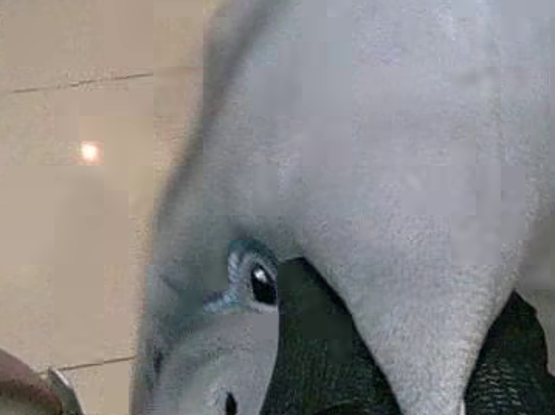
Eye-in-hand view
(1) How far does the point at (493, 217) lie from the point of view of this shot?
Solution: ~7.1 cm
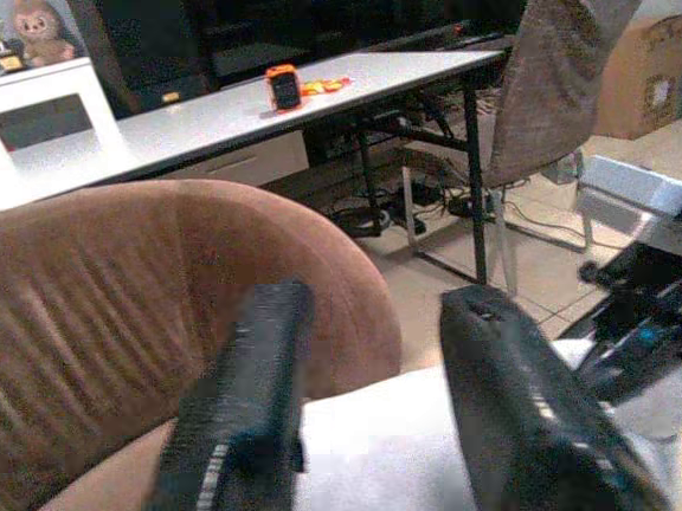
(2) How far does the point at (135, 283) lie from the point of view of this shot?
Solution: ~71.7 cm
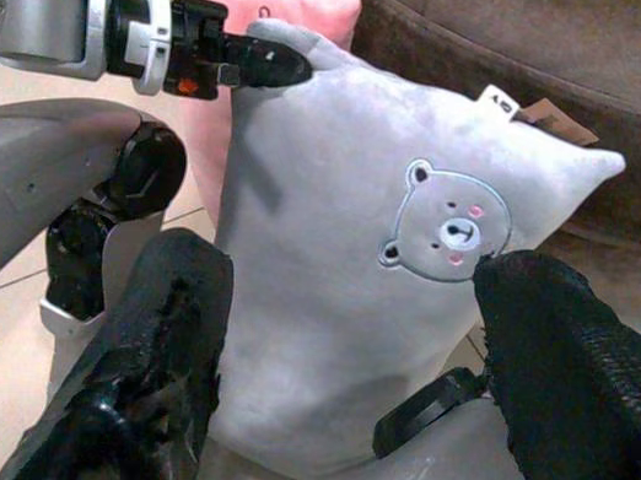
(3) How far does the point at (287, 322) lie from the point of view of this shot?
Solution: ~39.4 cm
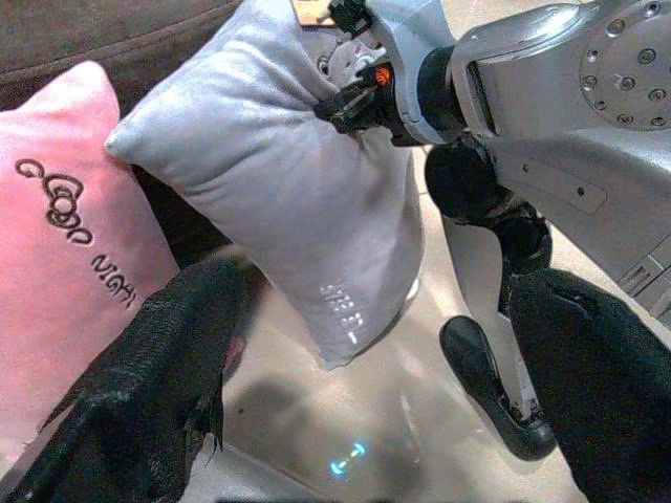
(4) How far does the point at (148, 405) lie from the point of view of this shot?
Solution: ~6.1 cm
